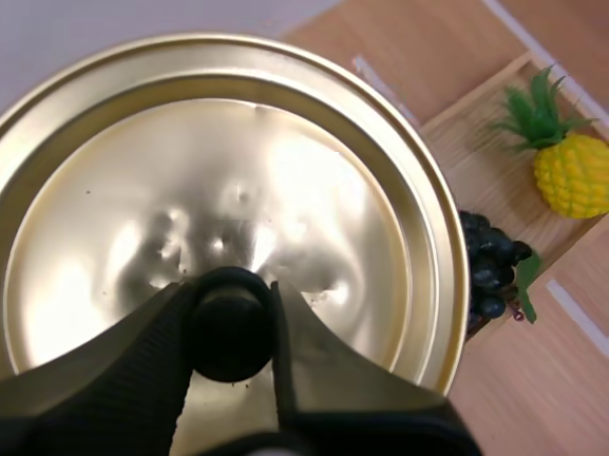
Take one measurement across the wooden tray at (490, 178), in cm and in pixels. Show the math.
Real size ≈ 15.9 cm
Edges: (475, 89), (562, 255)
Size in pixels = √((562 - 475)² + (255 - 89)²) = 187 px
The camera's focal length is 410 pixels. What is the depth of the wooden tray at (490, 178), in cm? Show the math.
Distance = focal length × real size / size in pixels = 410 × 15.9 / 187 = 34.9 cm
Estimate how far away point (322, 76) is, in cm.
16.8
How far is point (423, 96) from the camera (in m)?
0.385
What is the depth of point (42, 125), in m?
0.153
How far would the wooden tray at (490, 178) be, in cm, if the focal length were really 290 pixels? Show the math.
Distance = focal length × real size / size in pixels = 290 × 15.9 / 187 = 24.7 cm
